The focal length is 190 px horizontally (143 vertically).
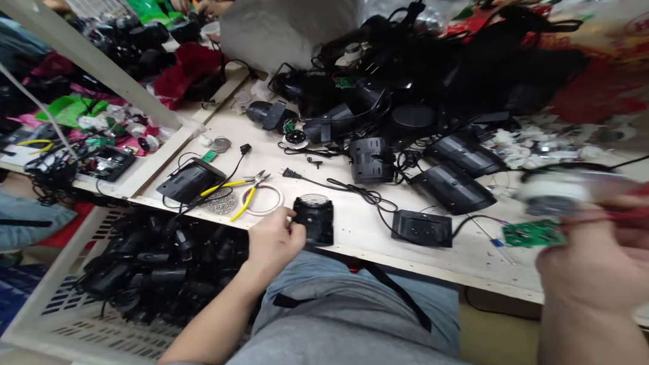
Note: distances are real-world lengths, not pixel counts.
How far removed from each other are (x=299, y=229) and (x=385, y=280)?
0.992ft

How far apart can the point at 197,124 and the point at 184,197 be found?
28.9 centimetres

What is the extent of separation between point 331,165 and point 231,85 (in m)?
0.480

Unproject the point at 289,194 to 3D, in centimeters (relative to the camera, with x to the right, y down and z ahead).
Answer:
(-7.7, 3.5, 39.1)

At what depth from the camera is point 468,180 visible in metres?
0.343

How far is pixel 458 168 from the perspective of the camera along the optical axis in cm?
35.5

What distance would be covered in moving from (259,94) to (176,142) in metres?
0.304

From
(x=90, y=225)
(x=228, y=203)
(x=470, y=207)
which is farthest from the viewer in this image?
(x=90, y=225)

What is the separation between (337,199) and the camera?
0.396 meters

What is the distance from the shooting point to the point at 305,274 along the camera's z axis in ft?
1.386

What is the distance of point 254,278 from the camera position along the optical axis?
0.796ft

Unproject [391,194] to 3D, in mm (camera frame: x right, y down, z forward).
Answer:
(129, 32, 400)

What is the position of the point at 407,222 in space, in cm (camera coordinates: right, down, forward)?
(13.6, 9.0, 34.1)

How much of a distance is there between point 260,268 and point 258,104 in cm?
45.9

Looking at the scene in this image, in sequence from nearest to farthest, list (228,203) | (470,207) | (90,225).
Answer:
1. (470,207)
2. (228,203)
3. (90,225)

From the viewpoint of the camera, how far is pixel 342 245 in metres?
0.343

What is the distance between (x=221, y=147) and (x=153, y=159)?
0.186 m

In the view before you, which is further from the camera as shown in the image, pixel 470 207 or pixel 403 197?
pixel 403 197

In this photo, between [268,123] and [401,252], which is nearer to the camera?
[401,252]

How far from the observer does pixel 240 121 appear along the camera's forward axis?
50.5 centimetres

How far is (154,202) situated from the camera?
38.1 centimetres

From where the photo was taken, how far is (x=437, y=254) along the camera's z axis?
0.350 m
